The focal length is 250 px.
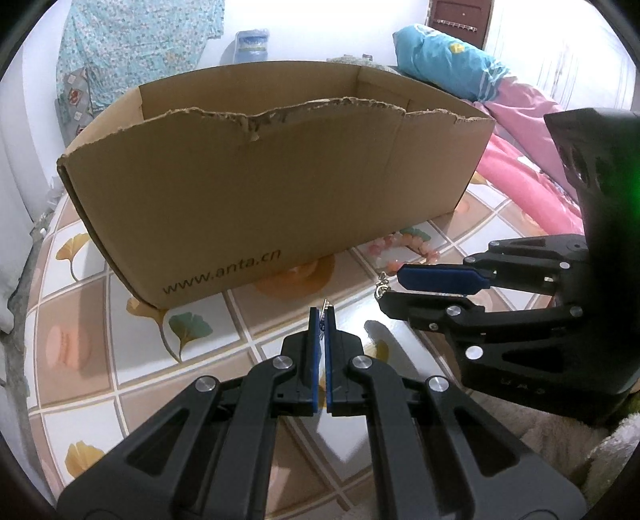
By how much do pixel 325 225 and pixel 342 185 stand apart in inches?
1.13

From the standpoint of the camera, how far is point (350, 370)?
2.99 inches

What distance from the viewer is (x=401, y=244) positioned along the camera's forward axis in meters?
0.190

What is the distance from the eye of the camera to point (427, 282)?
0.471ft

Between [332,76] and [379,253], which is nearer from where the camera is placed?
[379,253]

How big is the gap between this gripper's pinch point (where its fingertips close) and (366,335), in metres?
0.032

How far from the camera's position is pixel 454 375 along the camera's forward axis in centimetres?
12.7

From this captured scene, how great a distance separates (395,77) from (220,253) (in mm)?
284

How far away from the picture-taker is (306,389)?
0.231 feet

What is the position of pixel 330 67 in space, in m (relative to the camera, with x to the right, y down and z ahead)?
(0.012, -0.251, 0.259)

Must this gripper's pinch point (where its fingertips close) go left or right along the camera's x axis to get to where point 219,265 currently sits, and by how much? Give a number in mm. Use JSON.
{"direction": "left", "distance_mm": 57}

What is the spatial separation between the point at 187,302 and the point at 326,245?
0.331 ft

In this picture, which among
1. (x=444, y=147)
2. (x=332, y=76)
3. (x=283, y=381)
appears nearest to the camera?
(x=283, y=381)

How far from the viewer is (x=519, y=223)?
22.8cm

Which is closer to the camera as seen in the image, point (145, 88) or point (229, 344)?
point (229, 344)

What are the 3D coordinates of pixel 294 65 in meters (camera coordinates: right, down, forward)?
(-0.035, -0.237, 0.239)

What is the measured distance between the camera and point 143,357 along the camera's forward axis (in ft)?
0.359

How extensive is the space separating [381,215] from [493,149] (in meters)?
0.328

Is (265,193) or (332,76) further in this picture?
(332,76)

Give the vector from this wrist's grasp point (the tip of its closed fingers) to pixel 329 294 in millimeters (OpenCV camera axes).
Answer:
(5, -9, 27)

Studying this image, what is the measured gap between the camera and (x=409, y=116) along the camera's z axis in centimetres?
11.2

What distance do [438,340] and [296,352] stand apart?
0.104 metres

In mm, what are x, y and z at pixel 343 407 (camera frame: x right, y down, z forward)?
(7, 48, 66)

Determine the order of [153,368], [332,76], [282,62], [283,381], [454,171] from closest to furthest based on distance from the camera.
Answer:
[283,381], [153,368], [454,171], [282,62], [332,76]

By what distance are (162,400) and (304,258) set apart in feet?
0.425

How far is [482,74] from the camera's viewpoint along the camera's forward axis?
473 millimetres

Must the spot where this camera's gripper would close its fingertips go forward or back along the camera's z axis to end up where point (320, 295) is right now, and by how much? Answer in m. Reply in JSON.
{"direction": "forward", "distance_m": 0.026}
